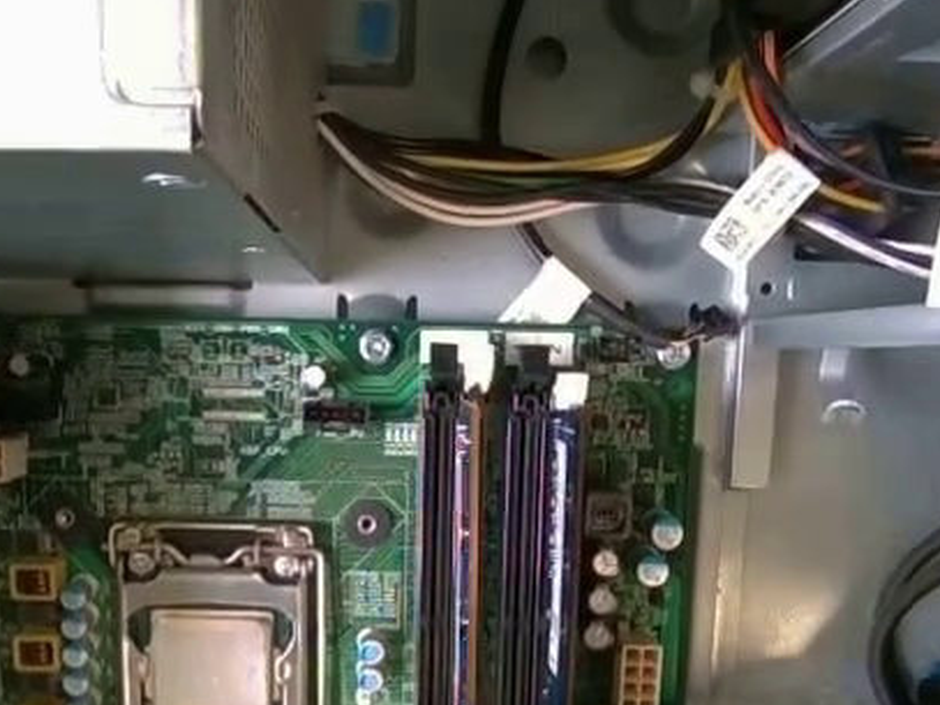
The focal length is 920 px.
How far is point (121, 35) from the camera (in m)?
0.076
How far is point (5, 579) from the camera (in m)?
0.227
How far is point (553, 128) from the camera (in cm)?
22.2
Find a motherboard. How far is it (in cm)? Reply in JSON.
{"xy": [68, 599], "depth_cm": 22.0}
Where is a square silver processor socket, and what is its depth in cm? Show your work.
Location: (213, 692)
Opposite edges: (151, 673), (273, 673)
Span in the image = 273 - 151 = 122 px
Real span ~ 3.0 cm
Depth = focal length * real span / span in the image = 920 * 3.0 / 122 = 22.6 cm
